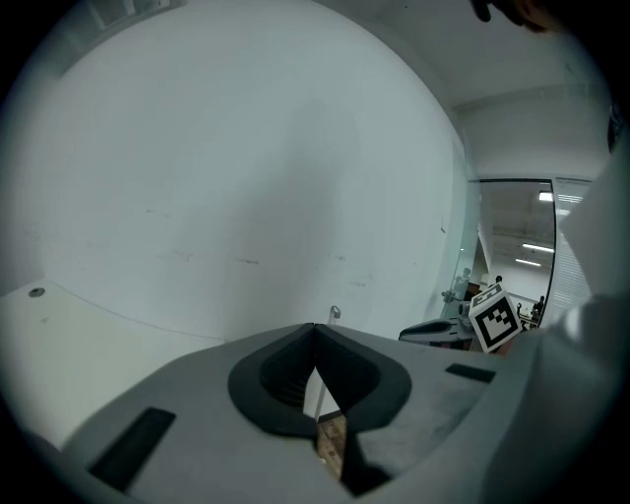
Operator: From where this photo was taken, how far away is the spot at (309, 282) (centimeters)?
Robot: 45.5 centimeters.
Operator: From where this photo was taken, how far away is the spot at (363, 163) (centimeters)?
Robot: 46.7 centimeters.
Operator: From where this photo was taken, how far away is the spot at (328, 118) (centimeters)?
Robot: 38.5 centimeters.
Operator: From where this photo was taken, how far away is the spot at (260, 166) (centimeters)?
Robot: 34.0 centimeters.
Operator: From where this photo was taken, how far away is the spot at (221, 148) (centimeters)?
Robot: 29.1 centimeters.
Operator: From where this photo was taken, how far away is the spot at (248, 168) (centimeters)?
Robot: 33.0 centimeters.
